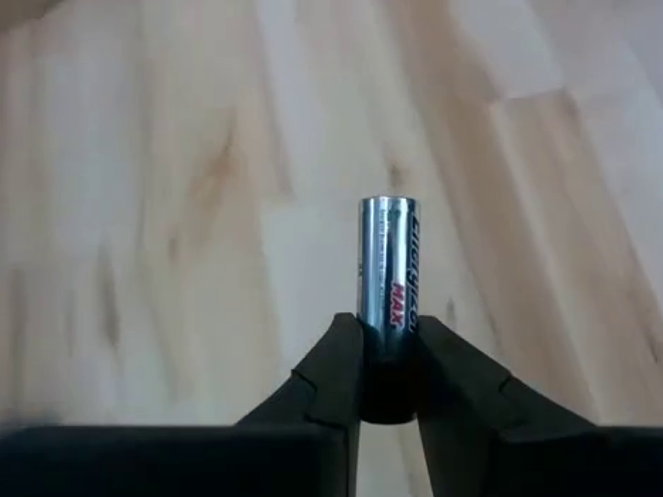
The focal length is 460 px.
Please determine how far apart point x=623, y=158 and point x=181, y=315 are. Give it in cm. Approx. 23.4 centimetres.
What depth does the camera see point x=253, y=75 at? Give it in cm. Approx. 25.9 centimetres.
how far away is point x=183, y=223 from point x=273, y=318
Give it in cm. Approx. 6.8 centimetres.
